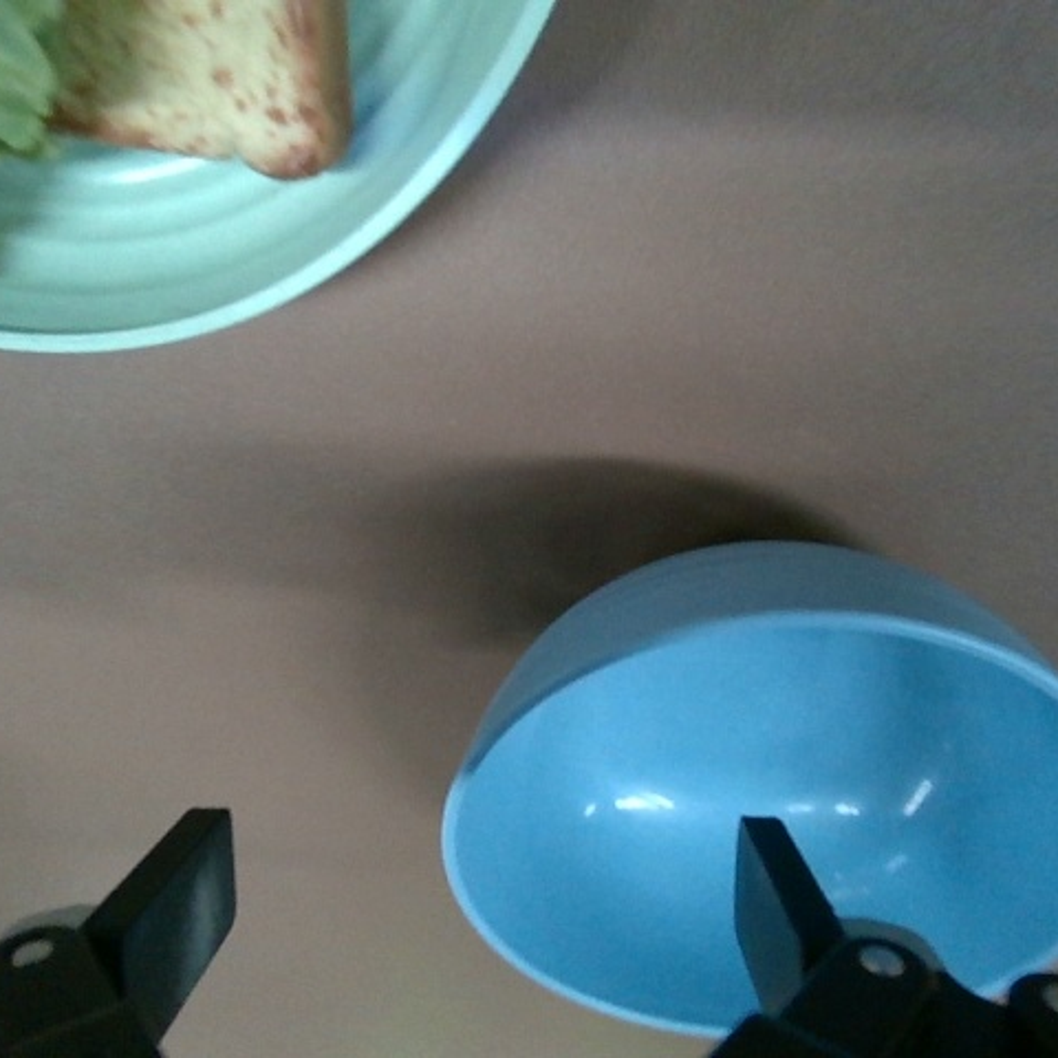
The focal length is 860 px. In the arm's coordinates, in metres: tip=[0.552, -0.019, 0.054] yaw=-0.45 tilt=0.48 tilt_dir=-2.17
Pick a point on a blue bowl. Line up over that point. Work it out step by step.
Blue bowl: at (810, 684)
Where the gripper would land: (498, 779)
Error right in the image ≈ 0.072 m
Error up in the image ≈ -0.001 m
Image right, in the arm's axes = (cos(yaw), sin(yaw)) = (cos(-0.45), sin(-0.45)) = (0.900, -0.435)
Image up, in the arm's axes = (-sin(yaw), cos(yaw)) = (0.435, 0.900)
Move = error right × image right + error up × image up = 0.072 × (0.900, -0.435) + (-0.001) × (0.435, 0.900) = (0.064, -0.032) m
Target = tip + move = (0.552, -0.019) + (0.064, -0.032) = (0.616, -0.051) m
Length of the move = √(0.064² + (-0.032)²) = 0.072 m
Already lined up (within 0.02 m)? 0.072 ≥ 0.02, so no
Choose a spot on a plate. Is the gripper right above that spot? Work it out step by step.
Plate: at (100, 247)
Where the gripper would land: (498, 779)
Error right in the image ≈ -0.072 m
Error up in the image ≈ 0.104 m
Image right, in the arm's axes = (cos(yaw), sin(yaw)) = (cos(-0.45), sin(-0.45)) = (0.900, -0.435)
Image up, in the arm's axes = (-sin(yaw), cos(yaw)) = (0.435, 0.900)
Move = error right × image right + error up × image up = -0.072 × (0.900, -0.435) + 0.104 × (0.435, 0.900) = (-0.020, 0.125) m
Target = tip + move = (0.552, -0.019) + (-0.020, 0.125) = (0.532, 0.106) m
Length of the move = √((-0.020)² + 0.125²) = 0.127 m
Lined up (within 0.02 m)? 0.127 ≥ 0.02, so no
